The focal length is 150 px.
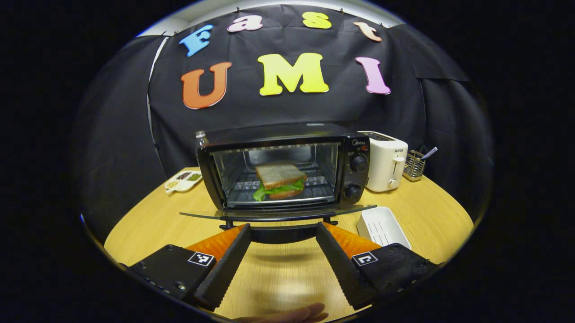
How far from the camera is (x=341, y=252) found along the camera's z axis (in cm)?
8.0

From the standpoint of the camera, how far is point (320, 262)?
18.8 cm

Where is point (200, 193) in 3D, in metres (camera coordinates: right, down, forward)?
(-0.297, 0.112, 0.426)

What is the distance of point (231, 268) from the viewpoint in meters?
0.072

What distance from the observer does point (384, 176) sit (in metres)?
0.324

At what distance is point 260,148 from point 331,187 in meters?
0.191

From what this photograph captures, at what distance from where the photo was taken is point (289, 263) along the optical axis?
195 millimetres

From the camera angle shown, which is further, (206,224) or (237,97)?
(237,97)

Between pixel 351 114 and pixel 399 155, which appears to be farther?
pixel 351 114

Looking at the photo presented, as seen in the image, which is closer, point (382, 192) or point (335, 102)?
point (382, 192)

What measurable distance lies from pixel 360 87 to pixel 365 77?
0.090m

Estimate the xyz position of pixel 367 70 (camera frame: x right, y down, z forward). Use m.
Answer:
(0.460, -0.602, 0.537)

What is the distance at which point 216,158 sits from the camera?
0.276 metres

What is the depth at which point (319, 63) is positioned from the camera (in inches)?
22.91

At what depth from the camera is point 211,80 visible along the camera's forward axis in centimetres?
57.9

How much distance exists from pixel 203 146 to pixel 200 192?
273mm

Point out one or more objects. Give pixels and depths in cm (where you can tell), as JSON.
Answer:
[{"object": "dark door handle", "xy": [280, 234], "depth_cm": 13.1}, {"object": "small divided dish", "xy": [183, 181], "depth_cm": 46.8}, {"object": "white toaster", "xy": [386, 163], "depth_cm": 30.7}, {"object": "round wooden table", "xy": [143, 224]}, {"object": "wire basket", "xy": [415, 165]}, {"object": "sandwich", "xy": [280, 179], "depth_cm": 31.5}]

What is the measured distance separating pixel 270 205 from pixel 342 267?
0.254m
